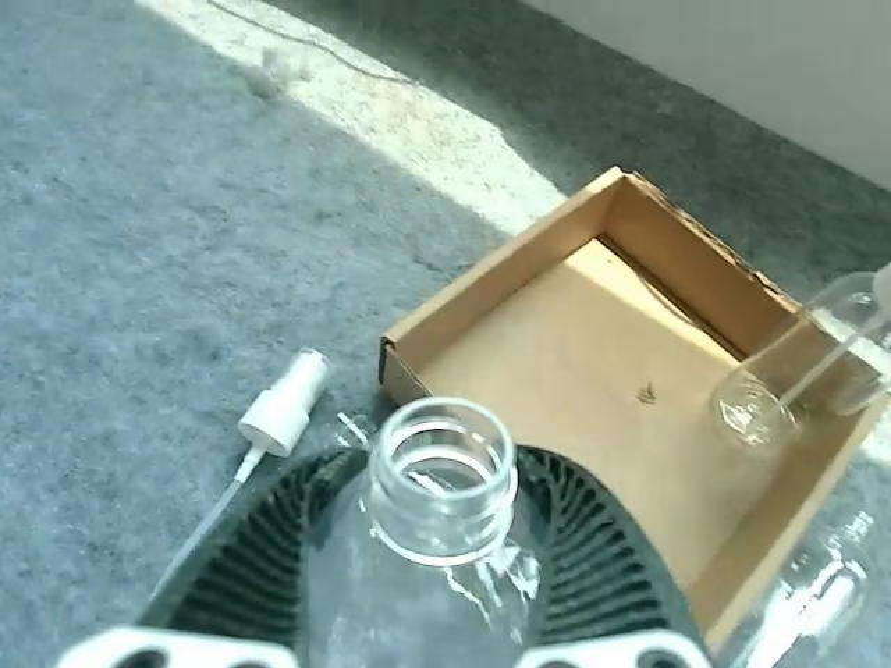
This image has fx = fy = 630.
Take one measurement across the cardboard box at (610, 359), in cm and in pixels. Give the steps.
True span ~ 15.7 cm
Edge pixels: (482, 260), (810, 516)
Span in the image = sqrt((810 - 482)**2 + (516 - 260)**2) = 416 px
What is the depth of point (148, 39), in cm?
35.7
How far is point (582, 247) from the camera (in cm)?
32.6
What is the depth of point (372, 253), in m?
0.308
